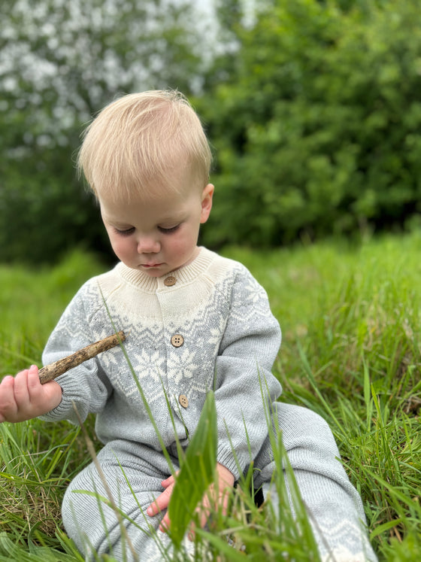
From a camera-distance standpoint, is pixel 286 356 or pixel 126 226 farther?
pixel 286 356

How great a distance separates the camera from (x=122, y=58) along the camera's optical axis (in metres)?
11.3

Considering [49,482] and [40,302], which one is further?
[40,302]

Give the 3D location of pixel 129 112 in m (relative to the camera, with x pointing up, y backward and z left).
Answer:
(0.47, -1.49, 0.22)

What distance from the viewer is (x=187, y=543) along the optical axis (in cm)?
124

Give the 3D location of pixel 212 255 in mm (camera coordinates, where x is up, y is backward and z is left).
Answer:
(82, -1717, -6)

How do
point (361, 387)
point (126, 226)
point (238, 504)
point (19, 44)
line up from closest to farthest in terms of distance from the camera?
1. point (238, 504)
2. point (126, 226)
3. point (361, 387)
4. point (19, 44)

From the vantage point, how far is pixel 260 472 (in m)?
1.53

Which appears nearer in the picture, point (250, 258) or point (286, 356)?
point (286, 356)

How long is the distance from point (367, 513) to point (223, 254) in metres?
6.35

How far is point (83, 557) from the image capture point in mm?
1361

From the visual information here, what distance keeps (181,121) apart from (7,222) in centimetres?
1148

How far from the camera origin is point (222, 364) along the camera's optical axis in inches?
61.9

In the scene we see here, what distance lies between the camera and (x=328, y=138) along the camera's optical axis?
6020 mm

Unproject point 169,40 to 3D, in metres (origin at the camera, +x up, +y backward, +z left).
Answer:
(4.96, -11.05, 0.84)

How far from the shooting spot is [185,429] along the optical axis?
4.68 feet

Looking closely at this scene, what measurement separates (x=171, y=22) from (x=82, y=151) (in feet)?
37.3

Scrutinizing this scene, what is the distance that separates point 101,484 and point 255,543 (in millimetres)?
591

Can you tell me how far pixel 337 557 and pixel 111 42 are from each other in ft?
38.0

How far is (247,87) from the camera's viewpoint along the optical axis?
753 cm

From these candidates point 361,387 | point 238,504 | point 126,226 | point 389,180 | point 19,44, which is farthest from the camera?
point 19,44

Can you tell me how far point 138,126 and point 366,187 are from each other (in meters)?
5.00

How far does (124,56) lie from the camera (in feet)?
36.9
